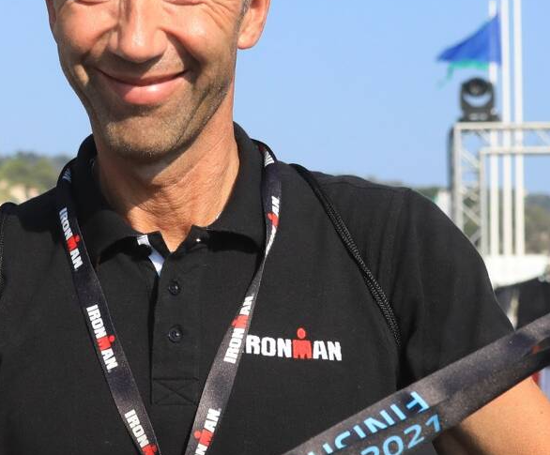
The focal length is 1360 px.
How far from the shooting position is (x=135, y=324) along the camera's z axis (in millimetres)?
1811

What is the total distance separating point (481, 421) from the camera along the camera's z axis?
5.98 ft

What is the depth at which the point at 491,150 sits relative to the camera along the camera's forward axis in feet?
104

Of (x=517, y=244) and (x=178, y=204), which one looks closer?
(x=178, y=204)

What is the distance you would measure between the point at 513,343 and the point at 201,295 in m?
0.42

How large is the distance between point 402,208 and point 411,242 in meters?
0.07

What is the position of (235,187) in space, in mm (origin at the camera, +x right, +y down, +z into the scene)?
(-57, -57, 1935)

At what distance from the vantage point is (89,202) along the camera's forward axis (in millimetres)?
1902

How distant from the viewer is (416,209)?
1912 mm

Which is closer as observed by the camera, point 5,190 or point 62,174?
point 62,174

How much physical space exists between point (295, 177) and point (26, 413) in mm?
540

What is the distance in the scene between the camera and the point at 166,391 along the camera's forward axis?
176cm

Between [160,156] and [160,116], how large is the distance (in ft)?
0.20

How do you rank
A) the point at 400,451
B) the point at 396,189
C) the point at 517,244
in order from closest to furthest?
the point at 400,451 → the point at 396,189 → the point at 517,244

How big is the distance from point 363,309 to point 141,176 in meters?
0.35

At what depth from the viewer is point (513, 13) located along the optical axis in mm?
61439

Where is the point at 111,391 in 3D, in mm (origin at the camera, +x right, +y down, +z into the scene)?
(-213, 213, 1747)

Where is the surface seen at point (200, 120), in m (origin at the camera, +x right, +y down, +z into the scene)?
(-0.10, -0.14, 1.83)

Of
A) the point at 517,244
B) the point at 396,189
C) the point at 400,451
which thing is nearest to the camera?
the point at 400,451

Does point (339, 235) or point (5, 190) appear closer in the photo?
point (339, 235)

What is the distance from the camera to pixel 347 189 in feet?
6.42

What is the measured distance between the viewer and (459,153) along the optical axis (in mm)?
31067

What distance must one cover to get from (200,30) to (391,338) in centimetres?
49
